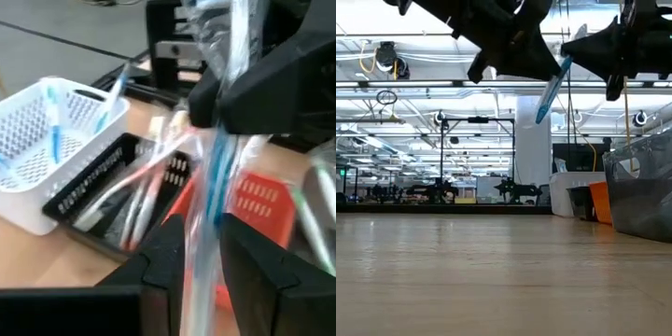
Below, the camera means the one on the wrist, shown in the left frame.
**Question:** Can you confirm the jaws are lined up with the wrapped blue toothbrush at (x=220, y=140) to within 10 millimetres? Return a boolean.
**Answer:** False

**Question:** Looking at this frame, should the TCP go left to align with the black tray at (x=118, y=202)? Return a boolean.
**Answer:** True

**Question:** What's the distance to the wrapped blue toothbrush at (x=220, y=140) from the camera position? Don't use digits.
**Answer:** One hundred three millimetres.

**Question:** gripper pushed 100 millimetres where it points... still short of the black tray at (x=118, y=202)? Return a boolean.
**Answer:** True

